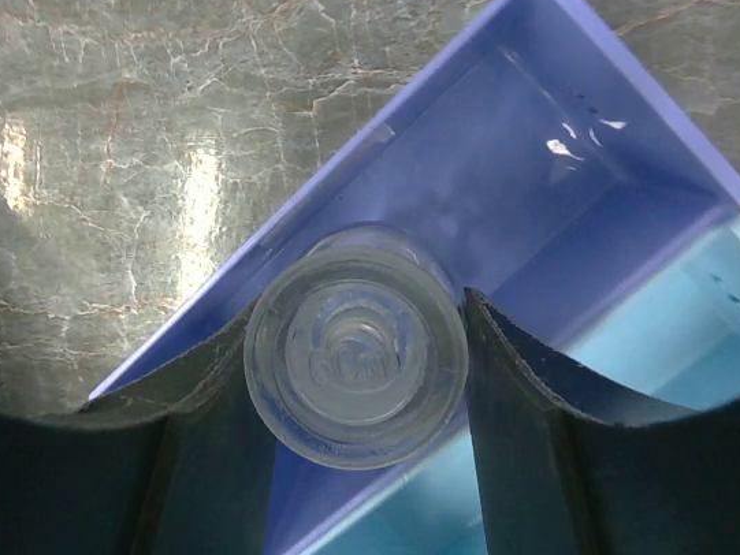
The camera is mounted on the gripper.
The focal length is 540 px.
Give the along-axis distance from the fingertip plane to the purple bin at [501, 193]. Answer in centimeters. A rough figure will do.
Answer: 6 cm
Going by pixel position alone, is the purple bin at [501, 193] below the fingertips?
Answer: no
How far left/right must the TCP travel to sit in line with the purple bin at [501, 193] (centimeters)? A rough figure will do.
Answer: 5 cm to the right
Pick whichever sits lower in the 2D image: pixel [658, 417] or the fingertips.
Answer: pixel [658, 417]
